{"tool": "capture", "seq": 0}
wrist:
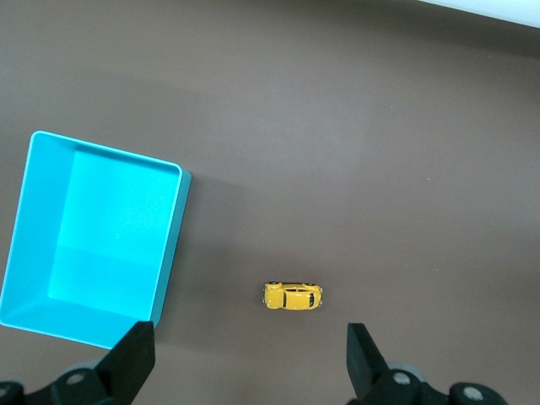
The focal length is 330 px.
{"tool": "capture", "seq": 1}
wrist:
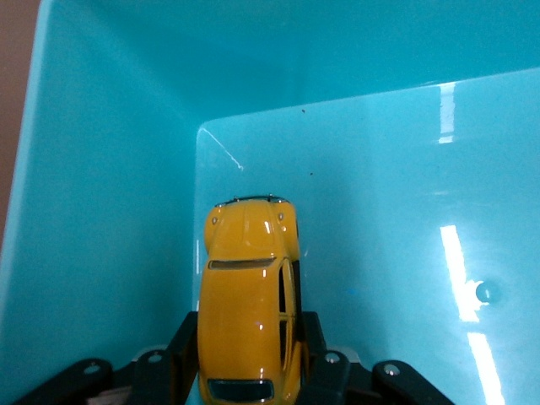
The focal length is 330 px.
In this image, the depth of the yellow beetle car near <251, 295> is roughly 130 mm.
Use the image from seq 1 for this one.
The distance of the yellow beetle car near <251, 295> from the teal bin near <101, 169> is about 85 mm.
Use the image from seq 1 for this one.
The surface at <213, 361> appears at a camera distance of 124 mm.
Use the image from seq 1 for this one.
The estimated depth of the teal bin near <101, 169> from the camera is 142 mm.
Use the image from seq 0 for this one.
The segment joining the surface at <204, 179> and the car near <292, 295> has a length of 262 mm.
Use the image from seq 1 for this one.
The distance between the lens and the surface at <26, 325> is 107 mm.
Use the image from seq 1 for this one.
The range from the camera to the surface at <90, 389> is 100 mm.
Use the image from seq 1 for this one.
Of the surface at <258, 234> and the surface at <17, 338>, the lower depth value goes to the surface at <17, 338>.
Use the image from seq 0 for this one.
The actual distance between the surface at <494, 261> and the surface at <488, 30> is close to 416 mm.
